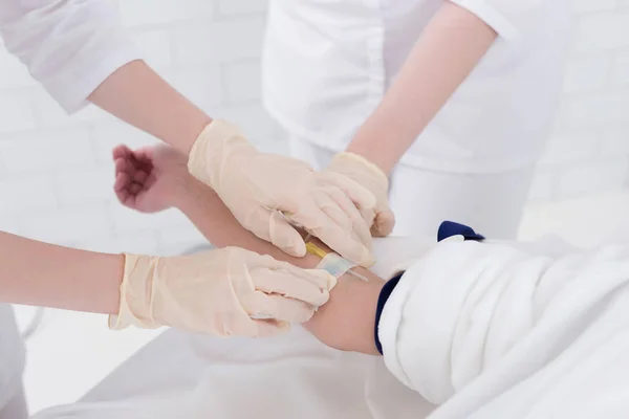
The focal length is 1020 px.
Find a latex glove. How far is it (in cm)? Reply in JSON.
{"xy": [218, 293], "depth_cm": 91.3}
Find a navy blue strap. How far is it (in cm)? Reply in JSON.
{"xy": [393, 283], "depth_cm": 94.4}
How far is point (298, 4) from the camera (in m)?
1.23
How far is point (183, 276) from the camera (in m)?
0.93
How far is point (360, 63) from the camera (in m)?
1.20
